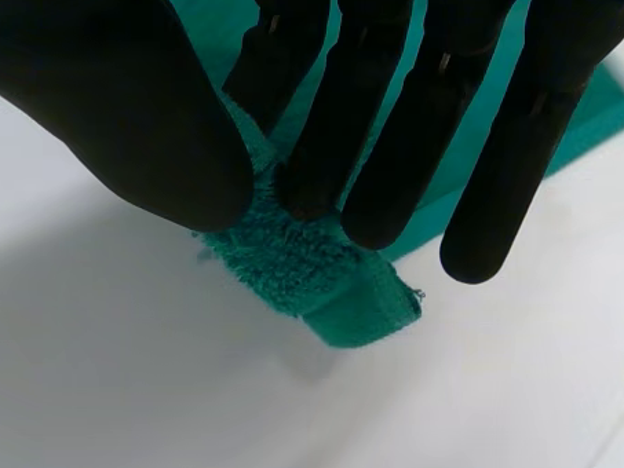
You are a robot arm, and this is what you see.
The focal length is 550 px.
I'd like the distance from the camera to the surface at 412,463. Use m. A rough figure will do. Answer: The depth is 0.22 metres.
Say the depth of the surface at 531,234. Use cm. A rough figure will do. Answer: Roughly 29 centimetres from the viewpoint.
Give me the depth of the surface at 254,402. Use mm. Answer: The surface at 254,402 sits about 198 millimetres away.
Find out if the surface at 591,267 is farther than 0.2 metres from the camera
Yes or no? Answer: yes
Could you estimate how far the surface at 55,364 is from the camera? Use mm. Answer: Roughly 173 millimetres.
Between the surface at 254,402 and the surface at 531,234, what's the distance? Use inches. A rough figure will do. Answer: approx 7 inches
